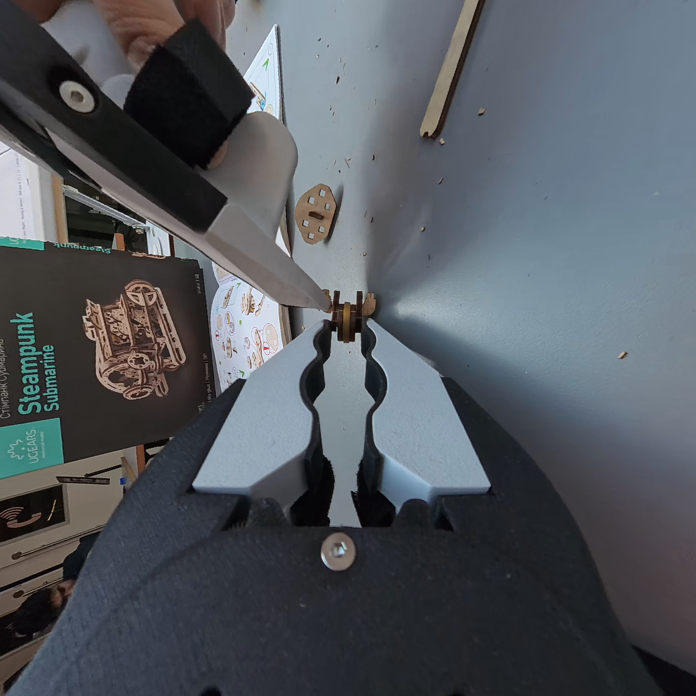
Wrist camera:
farther target (pixel x=564, y=330, pixel x=449, y=309): Pixel x=449, y=309
farther from viewpoint pixel x=57, y=7 vs pixel x=92, y=463: Pixel x=92, y=463
pixel x=531, y=435 distance to camera: 10 centimetres
depth of pixel x=652, y=574: 8 centimetres
pixel x=603, y=148 distance to camera: 8 centimetres
